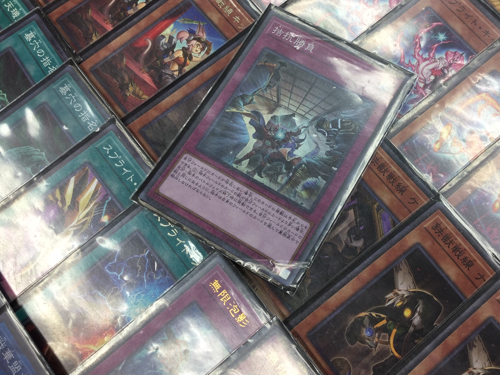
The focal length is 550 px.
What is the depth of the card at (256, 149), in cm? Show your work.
Endpoints: (334, 36), (212, 246)
Actual size: about 8.5 cm
Size in pixels = sqrt((334 - 212)^2 + (246 - 36)^2) = 243 px
Depth = focal length * actual size / size in pixels = 550 * 8.5 / 243 = 19.2 cm
